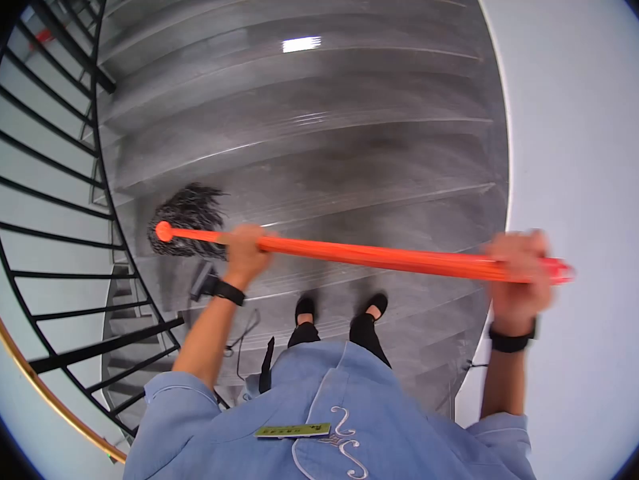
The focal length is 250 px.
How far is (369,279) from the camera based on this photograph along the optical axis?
111.0 cm

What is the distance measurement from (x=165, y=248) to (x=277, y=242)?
2.383 ft

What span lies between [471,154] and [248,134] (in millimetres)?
954

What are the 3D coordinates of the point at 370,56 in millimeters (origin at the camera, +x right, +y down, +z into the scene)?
(186, -688, 721)

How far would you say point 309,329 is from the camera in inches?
40.90

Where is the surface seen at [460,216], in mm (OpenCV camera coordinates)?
(695, -113, 1063)

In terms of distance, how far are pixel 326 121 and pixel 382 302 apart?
2.761 feet

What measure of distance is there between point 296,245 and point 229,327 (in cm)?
17.5

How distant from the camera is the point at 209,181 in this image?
36.06 inches

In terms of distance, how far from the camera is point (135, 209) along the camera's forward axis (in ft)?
2.819

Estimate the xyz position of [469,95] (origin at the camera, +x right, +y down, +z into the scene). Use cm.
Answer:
(64.7, -62.3, 78.2)

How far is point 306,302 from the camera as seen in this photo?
115.6 centimetres

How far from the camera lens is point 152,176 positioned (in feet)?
2.674

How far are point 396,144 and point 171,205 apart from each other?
36.67 inches

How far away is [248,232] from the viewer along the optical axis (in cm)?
42.5

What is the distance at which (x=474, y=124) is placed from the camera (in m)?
0.834

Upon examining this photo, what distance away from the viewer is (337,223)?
956 millimetres
